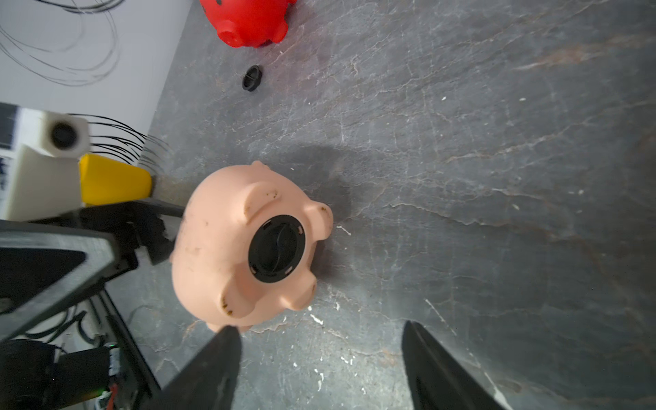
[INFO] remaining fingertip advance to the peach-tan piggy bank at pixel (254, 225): 5.4 cm
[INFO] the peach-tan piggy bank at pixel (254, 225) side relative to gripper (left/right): left
